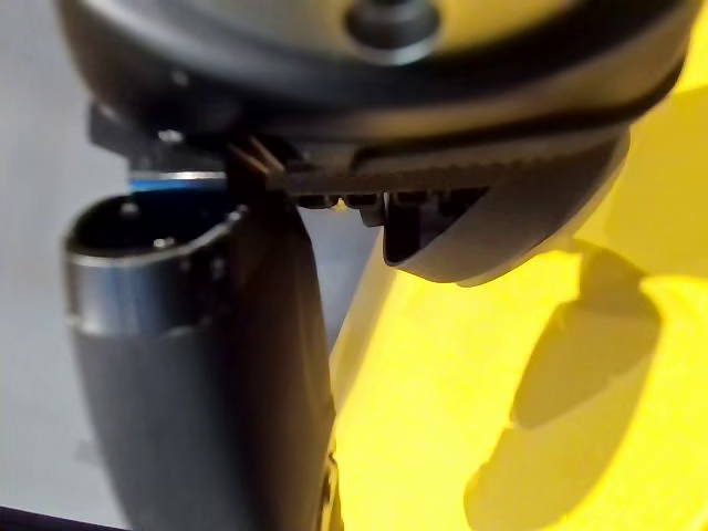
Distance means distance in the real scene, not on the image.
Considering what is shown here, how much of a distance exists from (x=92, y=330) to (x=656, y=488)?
15.8cm

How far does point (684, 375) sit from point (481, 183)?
0.362ft

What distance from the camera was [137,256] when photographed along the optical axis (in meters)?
0.034

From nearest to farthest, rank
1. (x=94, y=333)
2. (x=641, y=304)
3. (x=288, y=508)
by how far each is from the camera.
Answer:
(x=94, y=333) → (x=288, y=508) → (x=641, y=304)

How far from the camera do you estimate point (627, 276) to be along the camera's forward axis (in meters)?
0.135

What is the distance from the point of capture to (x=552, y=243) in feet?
0.360

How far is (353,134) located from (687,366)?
0.138 metres

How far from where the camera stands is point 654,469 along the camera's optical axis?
0.364 ft

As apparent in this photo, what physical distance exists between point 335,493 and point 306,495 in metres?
0.035

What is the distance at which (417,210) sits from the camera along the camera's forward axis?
0.479 feet

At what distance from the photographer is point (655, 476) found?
110 millimetres

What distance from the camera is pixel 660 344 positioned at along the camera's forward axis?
12.1cm

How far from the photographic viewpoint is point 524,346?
15.9cm

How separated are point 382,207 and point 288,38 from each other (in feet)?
0.319

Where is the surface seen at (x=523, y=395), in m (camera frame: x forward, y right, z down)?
(0.154, 0.074, 0.055)

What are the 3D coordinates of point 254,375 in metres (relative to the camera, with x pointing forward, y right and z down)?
(0.049, -0.015, 0.015)

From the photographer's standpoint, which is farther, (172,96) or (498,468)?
(498,468)

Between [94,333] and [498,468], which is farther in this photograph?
[498,468]

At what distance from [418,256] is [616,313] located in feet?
0.271

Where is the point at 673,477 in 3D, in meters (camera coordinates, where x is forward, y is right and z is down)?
(0.107, 0.101, 0.065)

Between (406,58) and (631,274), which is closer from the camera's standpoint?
(406,58)

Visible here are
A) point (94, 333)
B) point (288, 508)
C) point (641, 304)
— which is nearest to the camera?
point (94, 333)

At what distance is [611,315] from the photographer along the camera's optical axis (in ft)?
0.445
